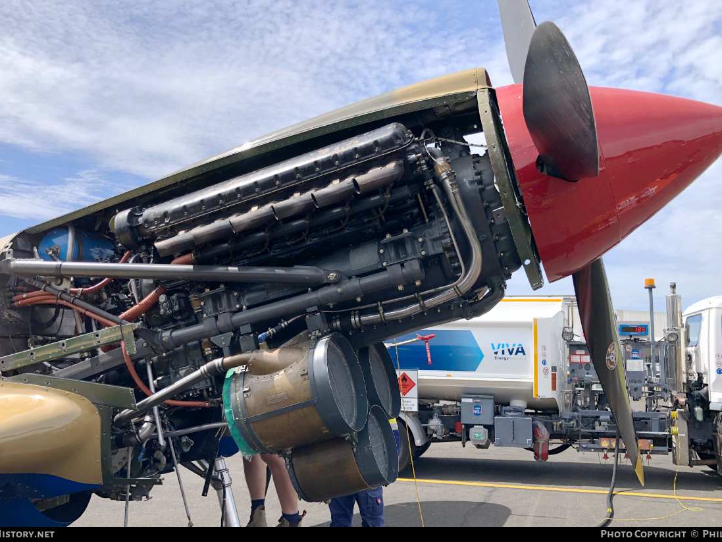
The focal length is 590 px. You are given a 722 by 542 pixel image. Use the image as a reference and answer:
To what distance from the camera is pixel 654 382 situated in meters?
10.6

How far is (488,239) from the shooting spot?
375cm

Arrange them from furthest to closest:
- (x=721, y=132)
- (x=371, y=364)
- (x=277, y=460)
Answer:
1. (x=277, y=460)
2. (x=371, y=364)
3. (x=721, y=132)

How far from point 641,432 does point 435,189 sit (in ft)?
27.2

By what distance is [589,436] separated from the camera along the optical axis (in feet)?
33.6

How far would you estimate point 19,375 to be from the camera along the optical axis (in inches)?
179

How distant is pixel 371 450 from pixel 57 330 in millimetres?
3051

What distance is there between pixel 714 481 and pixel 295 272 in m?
9.13

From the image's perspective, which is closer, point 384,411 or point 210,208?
point 210,208

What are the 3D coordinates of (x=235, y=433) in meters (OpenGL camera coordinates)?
(-0.82, -1.07, -3.93)

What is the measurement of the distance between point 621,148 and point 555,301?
28.5ft

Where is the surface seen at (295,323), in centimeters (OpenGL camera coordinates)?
(-48, -38, -434)

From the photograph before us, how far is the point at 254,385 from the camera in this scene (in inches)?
154

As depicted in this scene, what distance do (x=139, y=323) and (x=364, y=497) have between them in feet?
8.88

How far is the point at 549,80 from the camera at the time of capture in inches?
122

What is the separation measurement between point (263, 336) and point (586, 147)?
7.99 feet

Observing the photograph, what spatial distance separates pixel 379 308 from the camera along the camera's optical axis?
407 cm

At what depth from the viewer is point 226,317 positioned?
4.31m

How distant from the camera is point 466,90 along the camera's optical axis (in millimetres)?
3598

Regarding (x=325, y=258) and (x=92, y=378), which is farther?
(x=92, y=378)

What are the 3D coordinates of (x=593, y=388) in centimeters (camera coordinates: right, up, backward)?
(423, -213, -1075)

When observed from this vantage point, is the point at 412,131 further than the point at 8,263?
No

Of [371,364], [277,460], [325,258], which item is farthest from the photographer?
[277,460]
